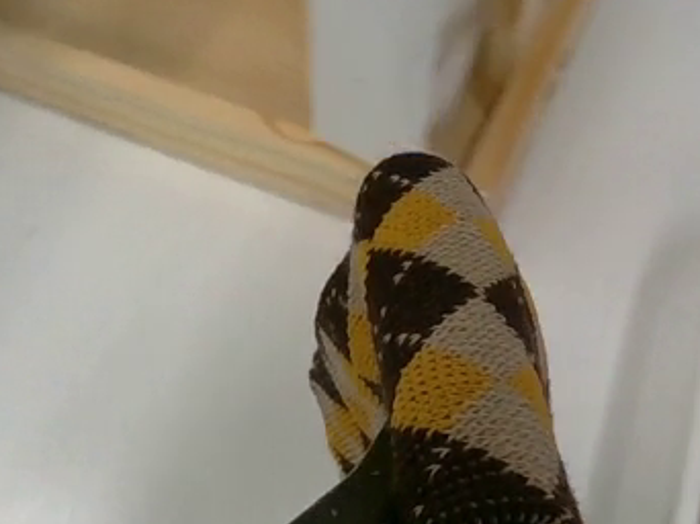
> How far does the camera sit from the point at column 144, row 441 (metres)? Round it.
0.41 metres
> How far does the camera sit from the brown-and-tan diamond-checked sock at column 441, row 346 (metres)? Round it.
0.11 metres
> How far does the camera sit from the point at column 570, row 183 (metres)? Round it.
0.45 metres
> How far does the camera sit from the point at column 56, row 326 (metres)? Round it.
0.44 metres
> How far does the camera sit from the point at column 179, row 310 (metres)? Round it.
0.44 metres
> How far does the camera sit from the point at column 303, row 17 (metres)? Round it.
0.52 metres
